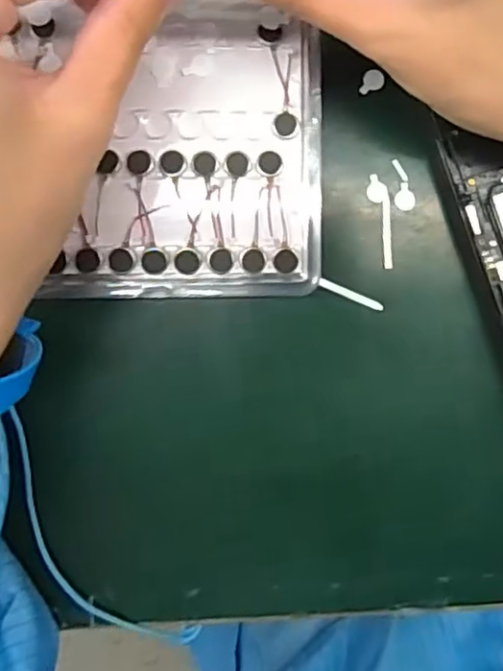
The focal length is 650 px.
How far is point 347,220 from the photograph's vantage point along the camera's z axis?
270 mm

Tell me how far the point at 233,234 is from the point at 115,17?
0.298 ft

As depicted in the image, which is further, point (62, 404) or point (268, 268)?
point (62, 404)

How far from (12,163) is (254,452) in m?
0.17

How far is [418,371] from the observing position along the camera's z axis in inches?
11.04

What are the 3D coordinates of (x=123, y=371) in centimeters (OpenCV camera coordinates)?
(-5.3, 1.2, 29.3)

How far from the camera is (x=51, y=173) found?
175mm

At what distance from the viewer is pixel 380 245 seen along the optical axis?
27.3cm

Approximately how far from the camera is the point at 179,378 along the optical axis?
0.960 ft

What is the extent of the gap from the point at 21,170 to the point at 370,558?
0.21 meters

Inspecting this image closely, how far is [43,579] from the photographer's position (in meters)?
0.29

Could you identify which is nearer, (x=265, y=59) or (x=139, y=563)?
(x=265, y=59)

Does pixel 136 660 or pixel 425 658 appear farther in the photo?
pixel 136 660

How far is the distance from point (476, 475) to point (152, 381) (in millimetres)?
146

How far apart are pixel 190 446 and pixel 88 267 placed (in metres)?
0.09

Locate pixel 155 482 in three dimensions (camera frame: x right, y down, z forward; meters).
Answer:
(-0.039, 0.058, 0.296)

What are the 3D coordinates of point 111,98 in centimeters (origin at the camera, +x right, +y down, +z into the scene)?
(-4.0, -6.8, 18.2)

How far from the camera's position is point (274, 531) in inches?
11.41

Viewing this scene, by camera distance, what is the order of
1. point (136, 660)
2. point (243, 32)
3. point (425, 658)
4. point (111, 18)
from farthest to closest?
point (136, 660) > point (425, 658) > point (243, 32) > point (111, 18)

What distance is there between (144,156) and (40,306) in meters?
0.08

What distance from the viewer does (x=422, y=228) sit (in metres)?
0.27

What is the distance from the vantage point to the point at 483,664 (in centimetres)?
31.7

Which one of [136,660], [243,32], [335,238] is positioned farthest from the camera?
[136,660]
